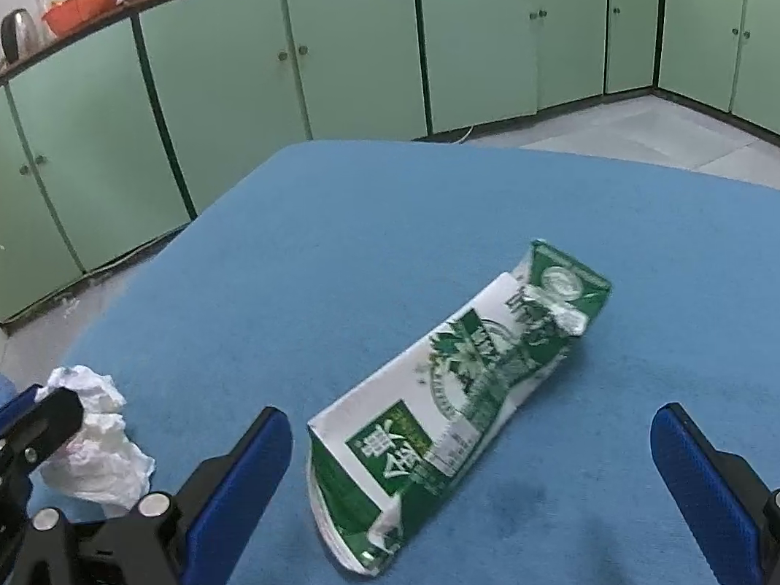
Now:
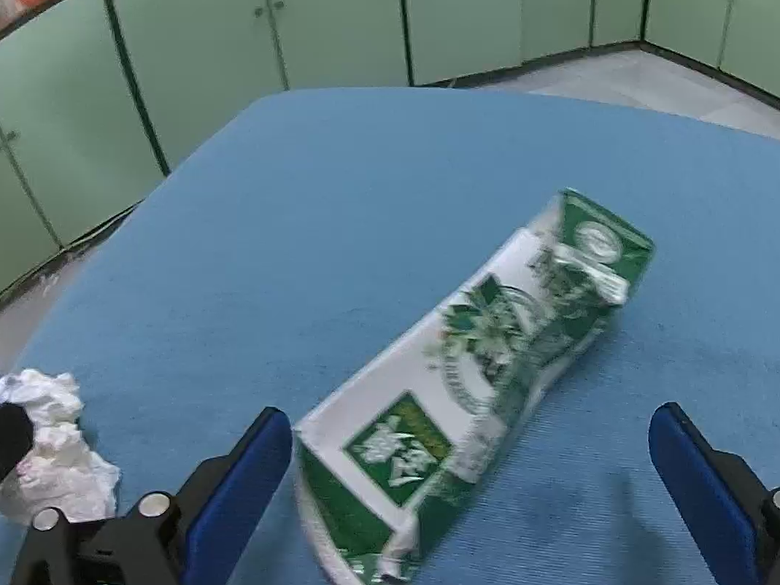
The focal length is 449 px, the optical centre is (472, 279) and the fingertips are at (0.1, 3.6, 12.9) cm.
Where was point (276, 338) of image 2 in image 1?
[294, 358]
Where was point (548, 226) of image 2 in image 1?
[527, 270]
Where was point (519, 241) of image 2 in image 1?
[500, 283]
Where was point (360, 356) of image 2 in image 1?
[362, 373]
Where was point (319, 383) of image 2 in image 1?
[329, 395]
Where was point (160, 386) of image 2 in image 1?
[192, 393]
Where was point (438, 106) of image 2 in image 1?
[443, 160]
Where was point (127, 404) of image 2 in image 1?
[160, 407]
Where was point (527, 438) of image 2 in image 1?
[499, 444]
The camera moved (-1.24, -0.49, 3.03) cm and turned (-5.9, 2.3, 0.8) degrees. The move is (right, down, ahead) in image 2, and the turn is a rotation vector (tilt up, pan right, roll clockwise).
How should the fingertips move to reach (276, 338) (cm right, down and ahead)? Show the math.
In image 1: (294, 358)
Lens distortion: too large to triangulate
Depth by eye ~ 16.5 cm
Right of the camera ~ -7.7 cm
Down from the camera ~ 2.3 cm
Offset = (right, down, depth) - fingertips = (-7.7, 2.3, 16.5) - (0.1, 3.6, 12.9) = (-7.8, -1.3, 3.6) cm
Would the fingertips close on that exact spot? no
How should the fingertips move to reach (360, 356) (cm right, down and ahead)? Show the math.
In image 1: (362, 373)
Lens distortion: too large to triangulate
Depth by eye ~ 15.8 cm
Right of the camera ~ -4.1 cm
Down from the camera ~ 2.8 cm
Offset = (right, down, depth) - fingertips = (-4.1, 2.8, 15.8) - (0.1, 3.6, 12.9) = (-4.2, -0.8, 2.9) cm
Would the fingertips close on that exact spot? no
